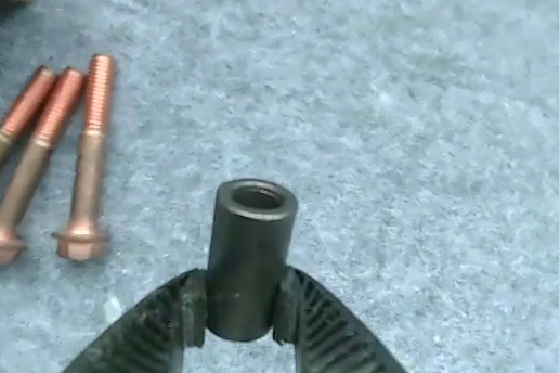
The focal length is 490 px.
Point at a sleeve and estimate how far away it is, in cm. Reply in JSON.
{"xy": [251, 233], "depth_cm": 10.6}
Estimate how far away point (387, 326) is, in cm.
19.7
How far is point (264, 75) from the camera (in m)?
0.19
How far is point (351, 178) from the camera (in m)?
0.19
